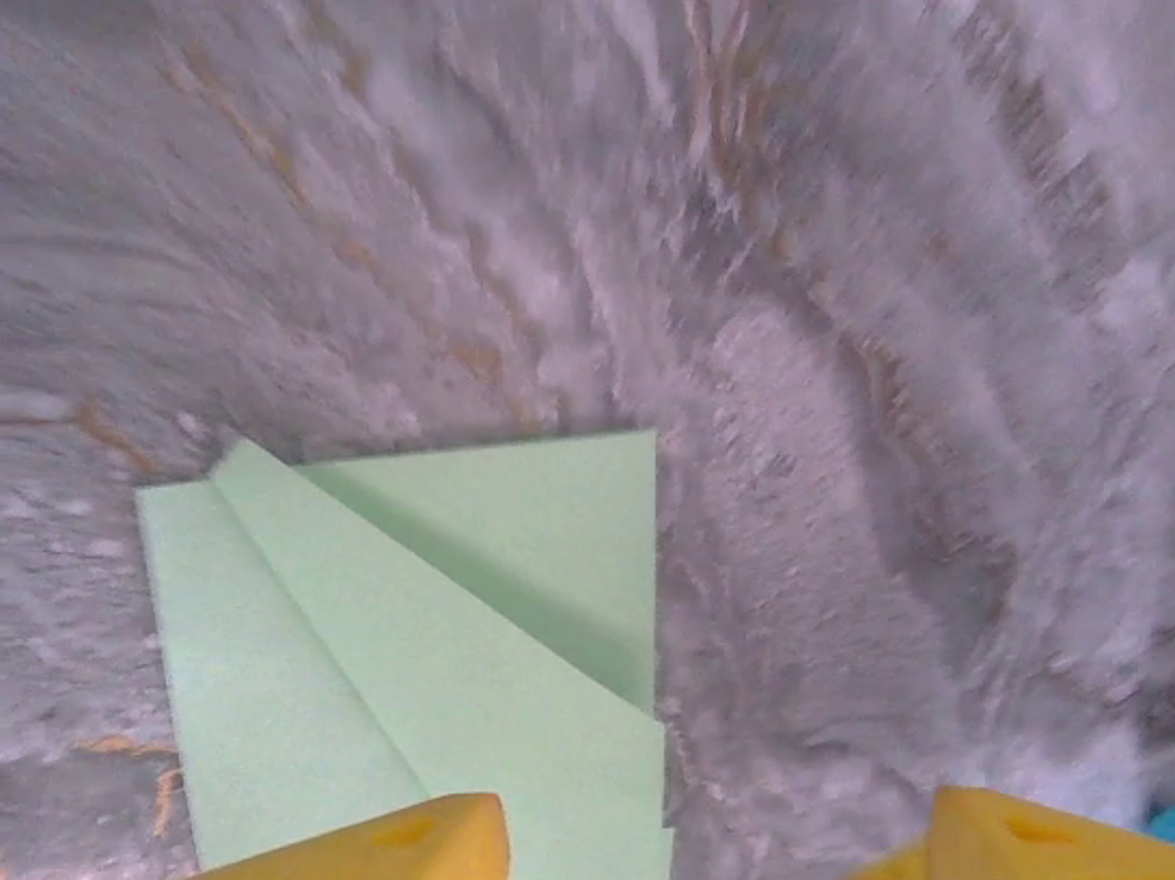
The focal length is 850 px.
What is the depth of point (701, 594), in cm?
21.0
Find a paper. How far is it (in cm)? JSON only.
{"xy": [348, 684], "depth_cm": 15.9}
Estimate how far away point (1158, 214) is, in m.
0.311
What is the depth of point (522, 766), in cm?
18.7
